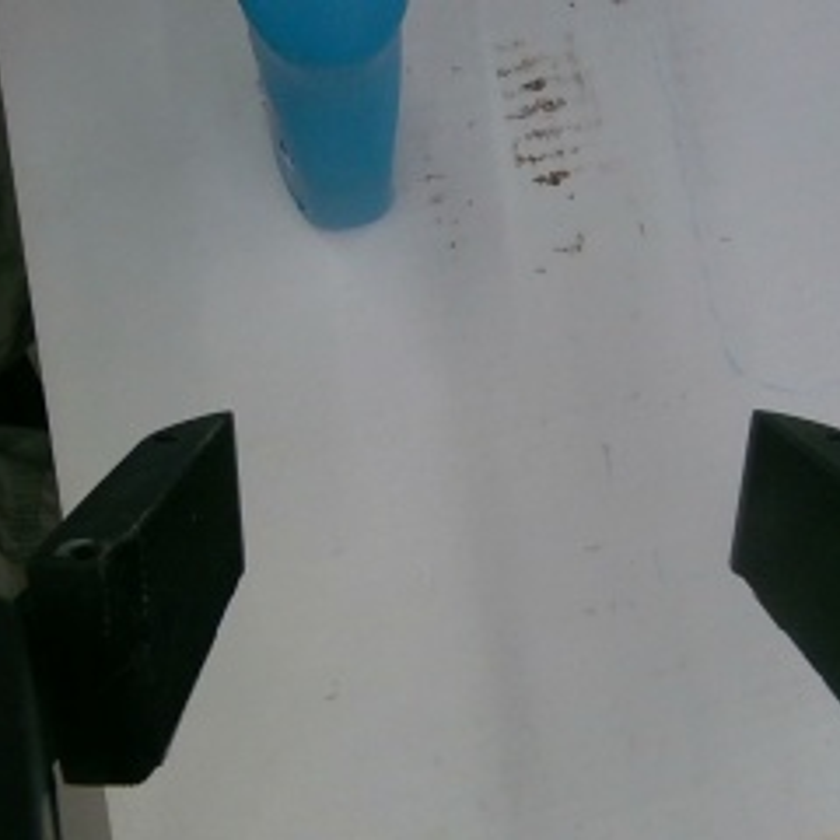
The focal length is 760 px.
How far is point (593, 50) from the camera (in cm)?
35.1
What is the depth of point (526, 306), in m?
0.34
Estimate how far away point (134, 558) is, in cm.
7.1
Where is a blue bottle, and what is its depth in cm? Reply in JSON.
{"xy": [323, 43], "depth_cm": 20.1}
